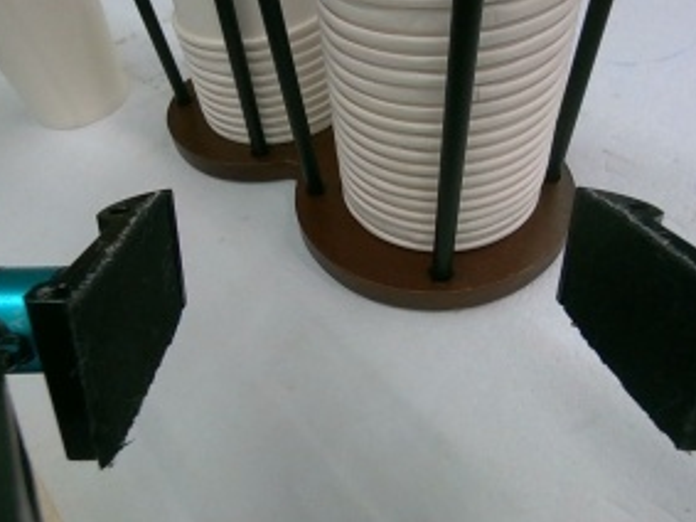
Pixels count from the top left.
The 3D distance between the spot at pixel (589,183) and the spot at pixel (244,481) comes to 17.1 centimeters.
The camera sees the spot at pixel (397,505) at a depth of 14.7 centimeters.
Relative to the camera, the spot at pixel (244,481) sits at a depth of 15.6 centimeters.
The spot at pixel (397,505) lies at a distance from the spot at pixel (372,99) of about 11.2 centimeters.
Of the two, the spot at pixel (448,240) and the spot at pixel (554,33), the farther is the spot at pixel (448,240).
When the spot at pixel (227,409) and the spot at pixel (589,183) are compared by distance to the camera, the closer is the spot at pixel (227,409).
